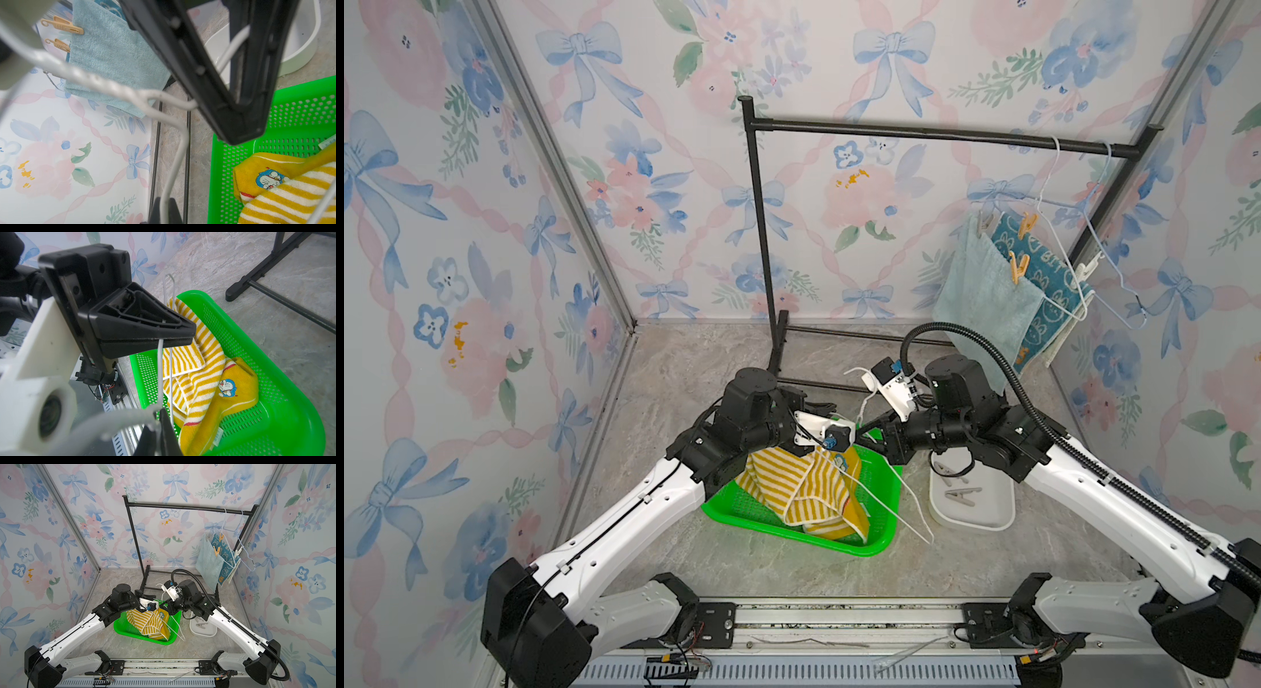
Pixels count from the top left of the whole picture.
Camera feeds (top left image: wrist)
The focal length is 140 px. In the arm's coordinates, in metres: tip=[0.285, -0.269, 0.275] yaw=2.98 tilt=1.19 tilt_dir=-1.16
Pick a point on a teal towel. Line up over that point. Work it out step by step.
Teal towel: at (111, 53)
Going straight down, the gripper lands at: (272, 196)
Gap right in the image: about -0.231 m
Gap up in the image: about 0.342 m
Image right, in the arm's axes = (cos(yaw), sin(yaw)) = (cos(2.98), sin(2.98)) = (-0.987, 0.161)
Image up, in the arm's axes = (-sin(yaw), cos(yaw)) = (-0.161, -0.987)
Move = gap right * image right + gap up * image up = -0.231 * (-0.987, 0.161) + 0.342 * (-0.161, -0.987) = (0.173, -0.375) m
New position = tip + move = (0.285, -0.269) + (0.173, -0.375) = (0.458, -0.644) m
Distance to move = sqrt(0.173^2 + (-0.375)^2) = 0.413 m
Lined up to begin with (within 0.02 m)? 0.413 >= 0.02, so no
